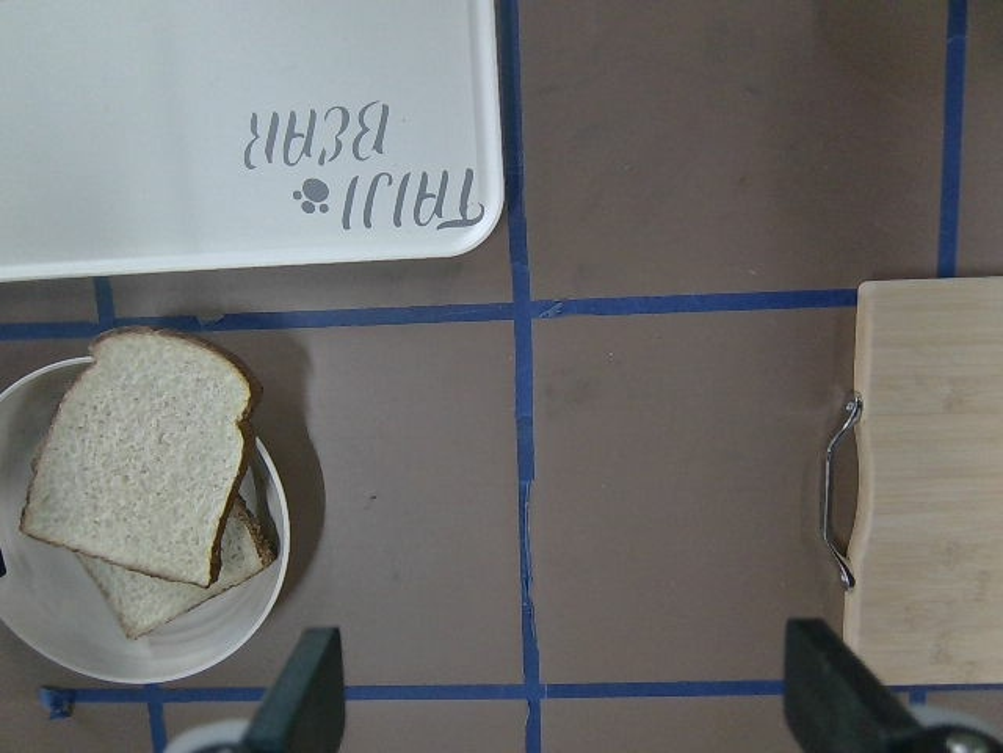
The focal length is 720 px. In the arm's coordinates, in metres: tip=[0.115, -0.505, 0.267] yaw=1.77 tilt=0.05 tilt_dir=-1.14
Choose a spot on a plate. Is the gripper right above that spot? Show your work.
Plate: pixel (61, 626)
Where the gripper would land: (549, 427)
Offset right in the picture ≈ -0.307 m
Offset up in the picture ≈ -0.124 m
Picture right, in the arm's axes = (cos(yaw), sin(yaw)) = (cos(1.77), sin(1.77)) = (-0.198, 0.980)
Picture up, in the arm's axes = (-sin(yaw), cos(yaw)) = (-0.980, -0.198)
Move = offset right * picture right + offset up * picture up = -0.307 * (-0.198, 0.980) + (-0.124) * (-0.980, -0.198) = (0.182, -0.276) m
New position = tip + move = (0.115, -0.505) + (0.182, -0.276) = (0.297, -0.781) m
Distance to move = sqrt(0.182^2 + (-0.276)^2) = 0.331 m
Lined up (within 0.02 m)? 0.331 >= 0.02, so no
